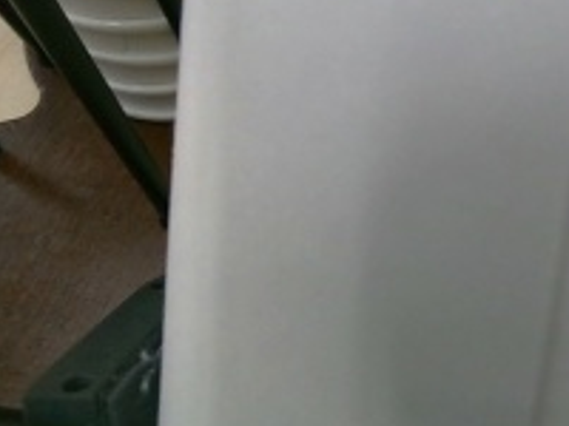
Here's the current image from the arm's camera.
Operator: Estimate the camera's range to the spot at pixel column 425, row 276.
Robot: 2.2 in
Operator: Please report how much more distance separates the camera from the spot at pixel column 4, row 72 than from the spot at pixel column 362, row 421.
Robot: 7.2 in
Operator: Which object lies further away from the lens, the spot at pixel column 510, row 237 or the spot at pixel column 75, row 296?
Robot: the spot at pixel column 75, row 296
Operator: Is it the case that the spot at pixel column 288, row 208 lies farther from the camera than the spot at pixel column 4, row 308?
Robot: no
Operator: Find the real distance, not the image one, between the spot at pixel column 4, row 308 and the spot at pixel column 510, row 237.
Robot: 6.6 in
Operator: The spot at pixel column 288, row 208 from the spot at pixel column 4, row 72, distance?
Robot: 8.4 in
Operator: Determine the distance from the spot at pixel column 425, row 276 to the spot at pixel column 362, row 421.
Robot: 0.6 in
